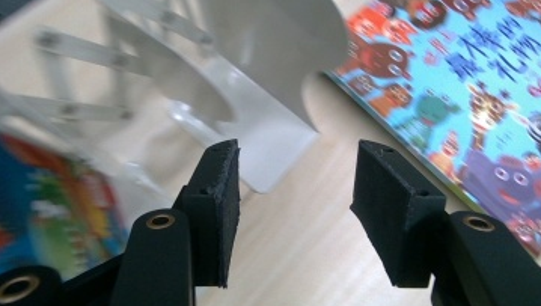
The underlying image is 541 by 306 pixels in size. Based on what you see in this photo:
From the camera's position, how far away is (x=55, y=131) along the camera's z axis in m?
0.23

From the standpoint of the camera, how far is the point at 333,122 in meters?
0.33

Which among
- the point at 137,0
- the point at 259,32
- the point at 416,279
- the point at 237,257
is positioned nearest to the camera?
the point at 416,279

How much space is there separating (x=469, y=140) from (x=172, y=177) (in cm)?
27.1

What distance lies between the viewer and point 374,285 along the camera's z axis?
286mm

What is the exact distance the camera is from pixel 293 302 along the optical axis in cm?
28.2

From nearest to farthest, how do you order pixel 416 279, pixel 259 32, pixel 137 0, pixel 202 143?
pixel 416 279
pixel 137 0
pixel 259 32
pixel 202 143

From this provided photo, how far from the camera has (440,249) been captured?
72 mm

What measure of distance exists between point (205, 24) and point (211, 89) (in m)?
0.12

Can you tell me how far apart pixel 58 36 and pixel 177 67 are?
69mm

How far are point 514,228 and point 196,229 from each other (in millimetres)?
288

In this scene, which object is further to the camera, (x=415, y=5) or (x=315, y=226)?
(x=415, y=5)

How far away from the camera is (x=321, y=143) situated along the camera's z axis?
323 mm

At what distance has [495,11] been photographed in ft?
1.08

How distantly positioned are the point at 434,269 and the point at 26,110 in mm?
226

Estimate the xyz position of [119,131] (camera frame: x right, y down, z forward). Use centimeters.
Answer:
(-15.1, -2.1, 32.7)

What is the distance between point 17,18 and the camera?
366mm

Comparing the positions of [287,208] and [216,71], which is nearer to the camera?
[287,208]

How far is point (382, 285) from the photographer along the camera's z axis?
0.938 feet

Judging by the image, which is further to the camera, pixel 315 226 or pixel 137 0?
pixel 315 226

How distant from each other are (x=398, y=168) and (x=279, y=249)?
0.23 m

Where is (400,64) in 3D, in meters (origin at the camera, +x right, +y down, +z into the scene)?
(0.123, -0.085, 0.308)

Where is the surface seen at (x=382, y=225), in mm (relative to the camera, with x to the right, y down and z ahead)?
(29, 19, 86)
